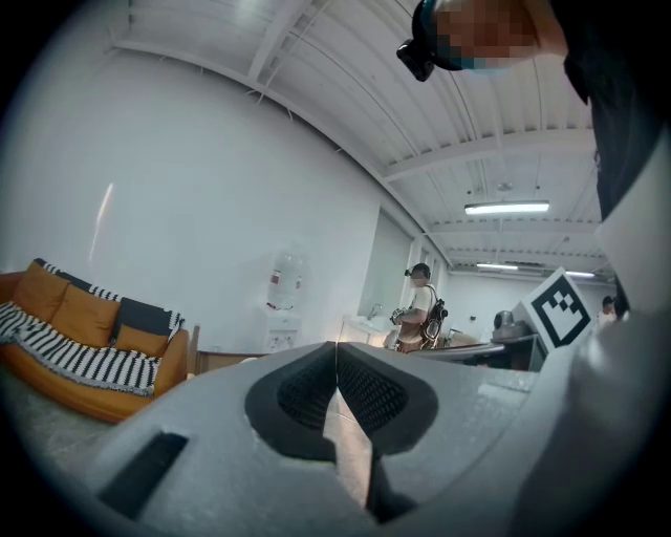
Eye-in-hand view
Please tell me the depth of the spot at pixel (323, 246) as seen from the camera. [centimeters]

168.4 centimeters

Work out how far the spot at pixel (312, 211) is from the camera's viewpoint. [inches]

62.2 inches

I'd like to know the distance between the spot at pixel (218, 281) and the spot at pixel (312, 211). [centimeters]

109.3 centimeters

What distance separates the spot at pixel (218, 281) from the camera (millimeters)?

1071 millimeters

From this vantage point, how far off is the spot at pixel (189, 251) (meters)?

0.921 meters

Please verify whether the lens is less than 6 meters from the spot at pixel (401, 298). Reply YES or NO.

YES

